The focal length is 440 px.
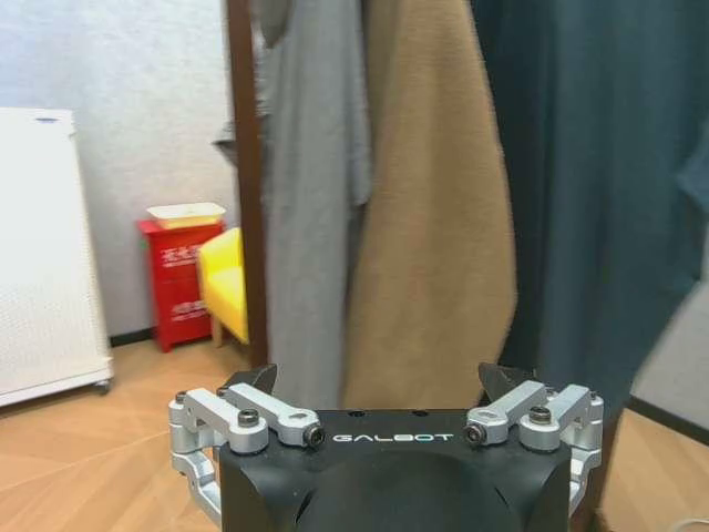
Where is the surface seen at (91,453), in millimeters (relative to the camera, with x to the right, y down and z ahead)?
(-749, 513, 1218)

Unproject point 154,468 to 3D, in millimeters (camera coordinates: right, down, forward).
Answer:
(-537, 522, 1148)

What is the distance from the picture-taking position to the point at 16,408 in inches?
54.99

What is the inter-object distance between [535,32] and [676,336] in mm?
1511

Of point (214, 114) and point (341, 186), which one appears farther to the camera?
point (214, 114)

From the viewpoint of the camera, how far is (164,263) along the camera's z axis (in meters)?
1.658

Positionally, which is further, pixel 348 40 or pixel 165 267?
pixel 165 267

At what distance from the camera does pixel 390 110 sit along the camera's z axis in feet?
1.215

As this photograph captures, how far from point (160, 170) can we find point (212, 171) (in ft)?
0.666

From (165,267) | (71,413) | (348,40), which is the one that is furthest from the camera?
(165,267)

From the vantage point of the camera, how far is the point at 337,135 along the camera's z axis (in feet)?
1.151

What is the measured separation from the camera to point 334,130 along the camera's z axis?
350 millimetres

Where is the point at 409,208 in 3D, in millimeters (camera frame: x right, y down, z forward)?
(46, -55, 381)

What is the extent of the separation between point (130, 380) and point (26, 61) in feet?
3.636

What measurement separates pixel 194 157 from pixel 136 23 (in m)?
0.491

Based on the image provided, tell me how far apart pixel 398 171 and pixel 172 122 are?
1.593 metres

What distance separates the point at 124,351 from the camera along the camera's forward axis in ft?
5.858

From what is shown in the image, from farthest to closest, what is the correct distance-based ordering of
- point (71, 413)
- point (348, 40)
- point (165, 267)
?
point (165, 267) > point (71, 413) > point (348, 40)

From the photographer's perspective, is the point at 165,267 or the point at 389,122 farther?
the point at 165,267

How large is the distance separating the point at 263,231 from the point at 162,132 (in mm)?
1347

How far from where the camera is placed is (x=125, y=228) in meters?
1.680

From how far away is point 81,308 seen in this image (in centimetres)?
141.7

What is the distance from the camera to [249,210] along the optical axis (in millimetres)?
572
